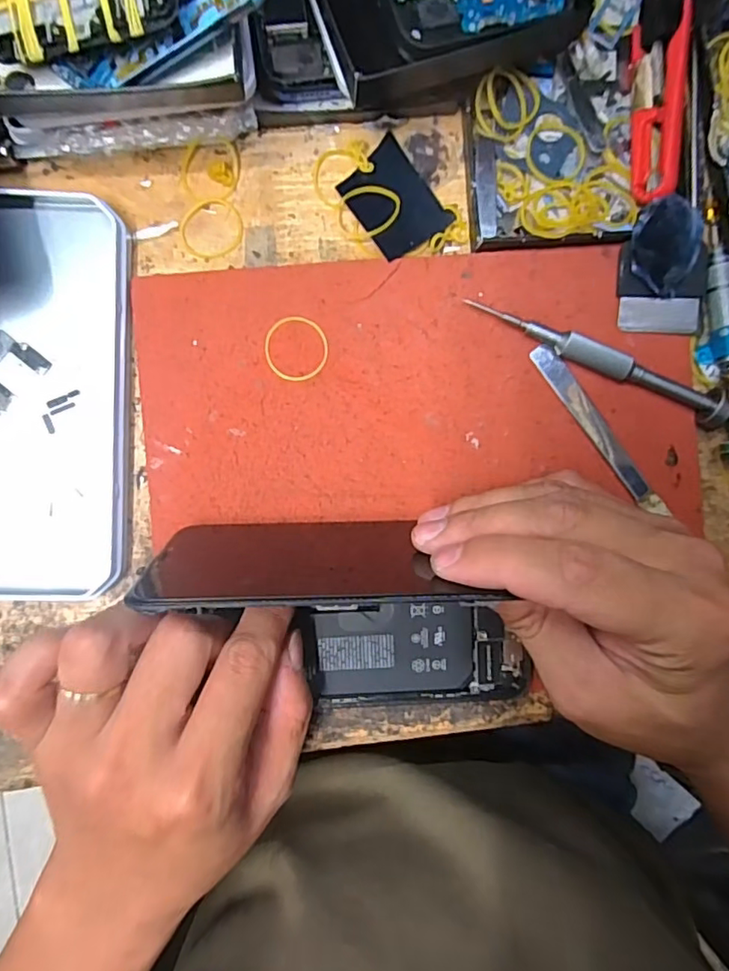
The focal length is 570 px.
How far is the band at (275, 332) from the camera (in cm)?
25.8
